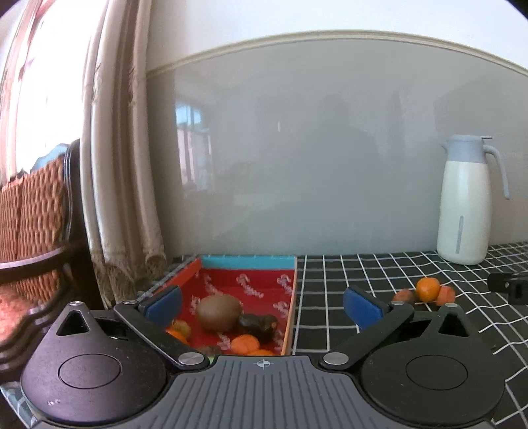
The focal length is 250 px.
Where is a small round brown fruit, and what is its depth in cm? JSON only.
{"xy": [218, 313], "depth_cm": 27.1}
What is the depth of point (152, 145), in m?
0.601
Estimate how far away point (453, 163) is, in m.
0.368
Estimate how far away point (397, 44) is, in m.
0.406
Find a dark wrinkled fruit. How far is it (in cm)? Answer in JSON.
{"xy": [261, 326], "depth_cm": 25.0}
